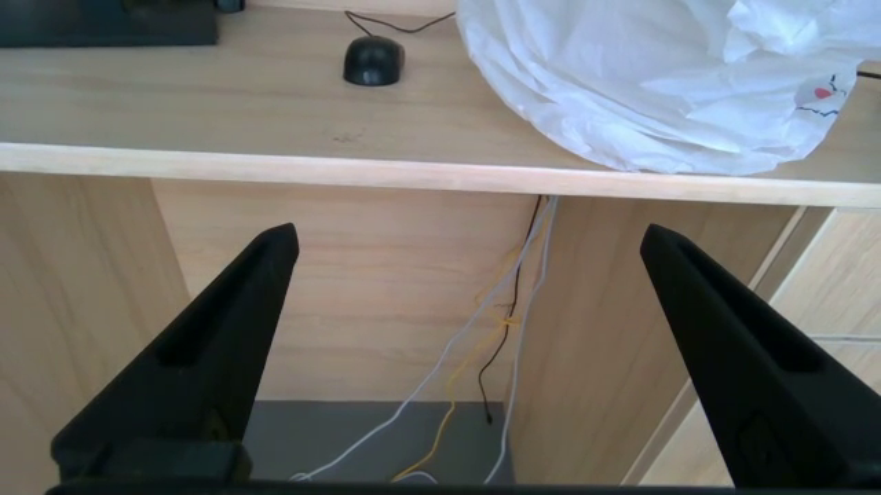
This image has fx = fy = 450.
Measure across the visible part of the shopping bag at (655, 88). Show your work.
Real size ≈ 21.5 cm
Endpoints: (493, 88), (852, 88)
Size in the image = 852 − 493 = 359 px
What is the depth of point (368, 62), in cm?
39.0
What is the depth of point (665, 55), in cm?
23.2
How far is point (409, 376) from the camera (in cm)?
107.6
